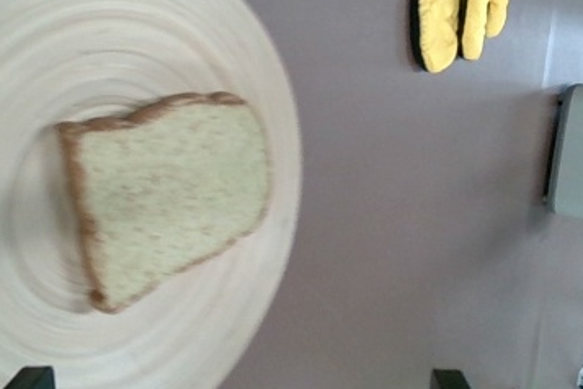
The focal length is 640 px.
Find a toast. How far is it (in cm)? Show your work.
Position in the image: (165, 198)
Endpoints: (147, 103), (190, 267)
Apparent size = √((190 − 147)² + (267 − 103)²) = 170 px
True size ≈ 11.5 cm
Depth = focal length × true size ÷ apparent size = 640 × 11.5 ÷ 170 = 43.3 cm
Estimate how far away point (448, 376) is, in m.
0.143
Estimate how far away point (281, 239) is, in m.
0.504
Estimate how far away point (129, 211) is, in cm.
38.7
